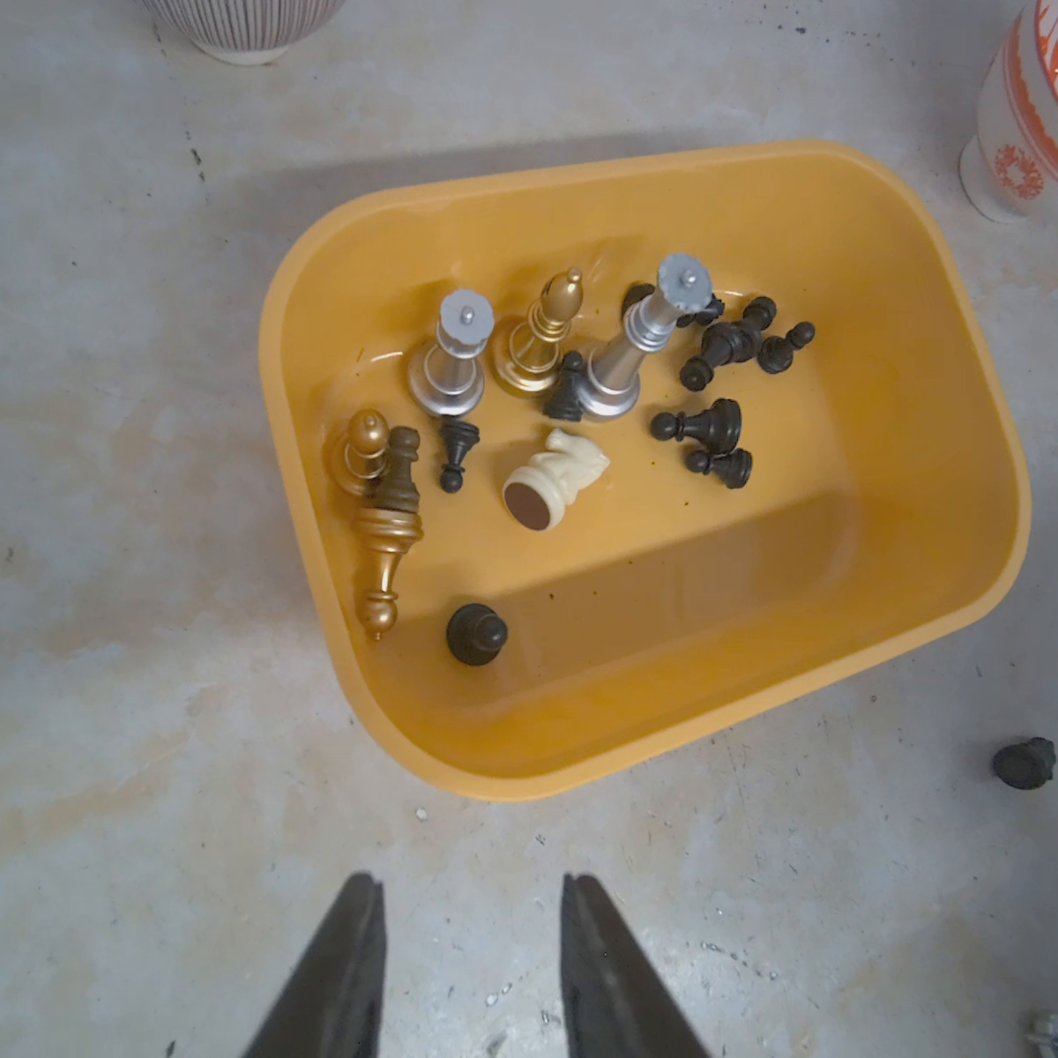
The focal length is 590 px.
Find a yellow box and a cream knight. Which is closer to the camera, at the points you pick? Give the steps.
Yellow box: at (917, 641), depth: about 18.5 cm
Cream knight: at (555, 477), depth: about 21.6 cm
Compare the depths: 18.5 < 21.6
Answer: yellow box
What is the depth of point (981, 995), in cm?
24.2
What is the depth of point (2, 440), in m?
0.196
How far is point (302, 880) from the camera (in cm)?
19.5
